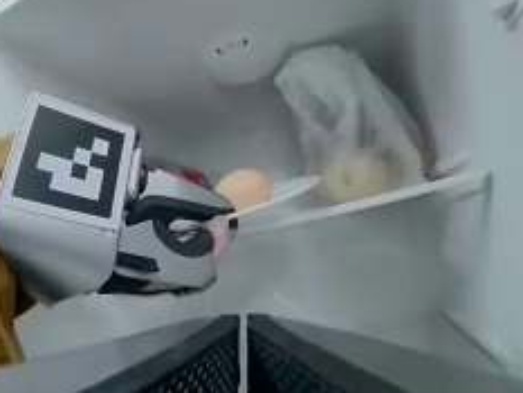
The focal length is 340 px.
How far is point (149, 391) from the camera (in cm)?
6.6
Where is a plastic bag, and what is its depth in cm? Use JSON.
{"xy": [360, 135], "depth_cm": 38.4}
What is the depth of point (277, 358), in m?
0.09
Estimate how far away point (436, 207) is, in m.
0.43
